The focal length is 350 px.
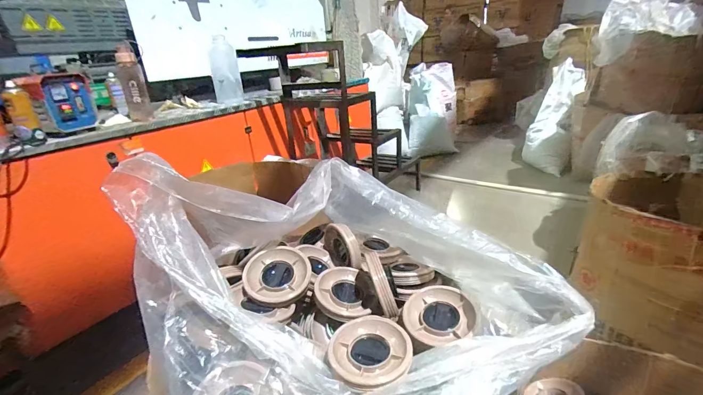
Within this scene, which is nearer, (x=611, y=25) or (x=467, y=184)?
(x=611, y=25)

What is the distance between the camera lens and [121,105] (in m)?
1.40

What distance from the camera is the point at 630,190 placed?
1.37m

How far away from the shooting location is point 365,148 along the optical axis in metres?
2.57

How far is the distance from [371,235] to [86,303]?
127.3cm

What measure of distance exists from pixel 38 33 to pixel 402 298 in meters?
1.64

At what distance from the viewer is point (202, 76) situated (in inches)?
68.89

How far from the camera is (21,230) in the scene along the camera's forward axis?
43.63 inches

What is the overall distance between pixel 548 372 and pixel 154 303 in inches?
35.40

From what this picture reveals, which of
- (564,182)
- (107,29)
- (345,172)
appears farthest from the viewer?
(564,182)

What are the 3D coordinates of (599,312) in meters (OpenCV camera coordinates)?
(0.750, 0.349, 1.060)

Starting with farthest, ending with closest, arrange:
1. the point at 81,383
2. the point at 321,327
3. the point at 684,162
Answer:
the point at 81,383, the point at 684,162, the point at 321,327

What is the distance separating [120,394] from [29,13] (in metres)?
1.37

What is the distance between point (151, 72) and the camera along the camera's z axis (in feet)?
5.13

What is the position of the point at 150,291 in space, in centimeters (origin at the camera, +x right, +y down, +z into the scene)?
(-33.2, 15.5, 57.9)

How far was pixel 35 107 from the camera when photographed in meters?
1.08

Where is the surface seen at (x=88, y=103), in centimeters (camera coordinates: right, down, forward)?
(-84.9, -30.3, 113.0)

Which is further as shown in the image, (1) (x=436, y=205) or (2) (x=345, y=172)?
(1) (x=436, y=205)

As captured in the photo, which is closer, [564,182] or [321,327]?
[321,327]

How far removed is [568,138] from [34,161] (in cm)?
290.4

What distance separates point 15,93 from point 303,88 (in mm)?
1188

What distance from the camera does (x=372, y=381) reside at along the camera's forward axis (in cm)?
50.0

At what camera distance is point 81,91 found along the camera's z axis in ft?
3.66
